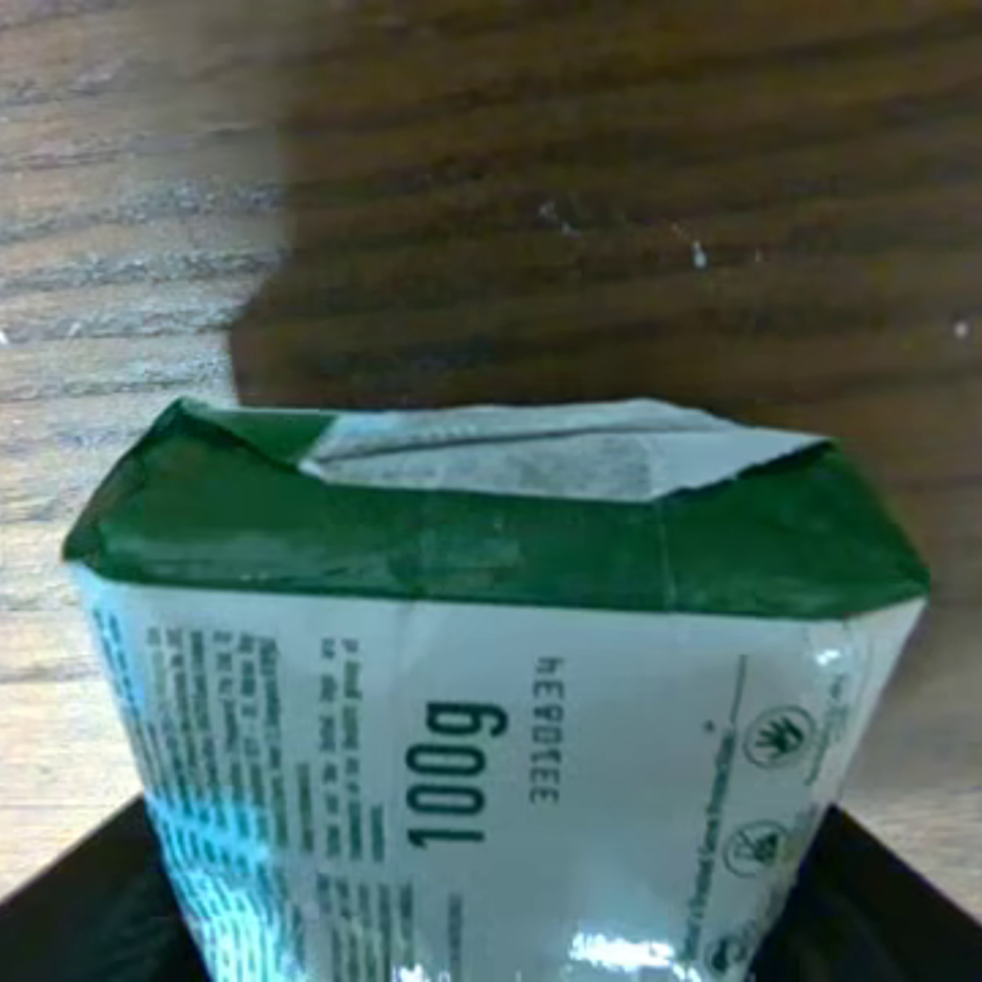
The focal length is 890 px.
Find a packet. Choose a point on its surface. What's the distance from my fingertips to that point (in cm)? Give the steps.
Where the fingertips would meet: pixel (483, 812), depth ≈ 9.5 cm
Packet: pixel (503, 636), depth ≈ 5.5 cm
Ahead = object depth - fingertip depth = 5.5 - 9.5 = -4.0 cm
Right of the fingertips ≈ 0.1 cm
Down from the fingertips ≈ -2.6 cm
Straight-line distance = √(ahead² + right² + down²) = √((-4.0)² + 0.1² + (-2.6)²) = 4.8 cm
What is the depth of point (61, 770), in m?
0.104
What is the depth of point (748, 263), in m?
0.070
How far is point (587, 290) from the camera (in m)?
0.072
